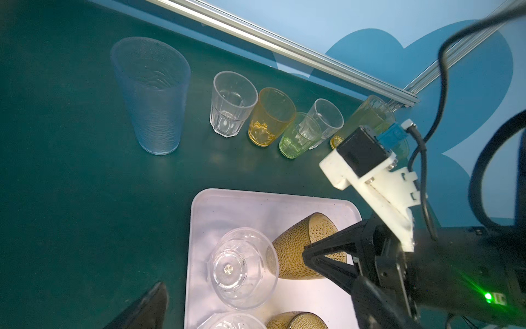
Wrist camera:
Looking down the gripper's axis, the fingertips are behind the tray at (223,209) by 7.9 in.
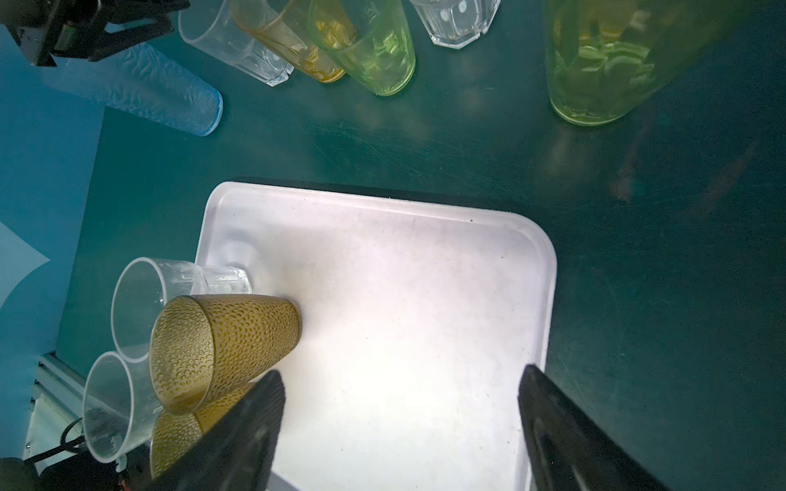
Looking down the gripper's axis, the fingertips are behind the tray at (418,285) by 4.9 in.
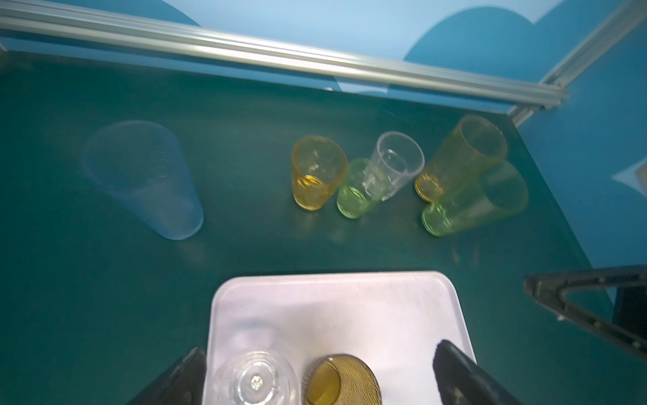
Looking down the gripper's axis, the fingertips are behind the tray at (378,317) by 7.3 in.
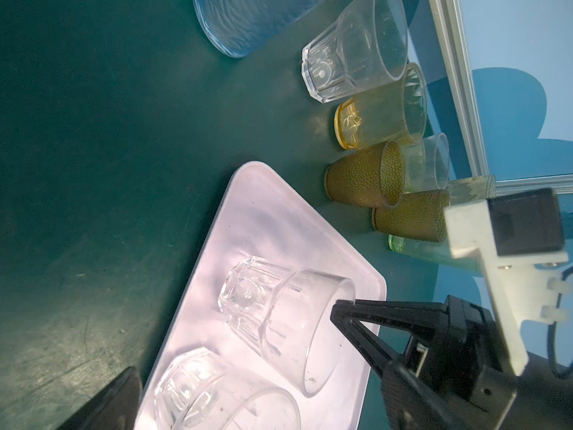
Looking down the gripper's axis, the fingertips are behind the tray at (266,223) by 6.8 in.
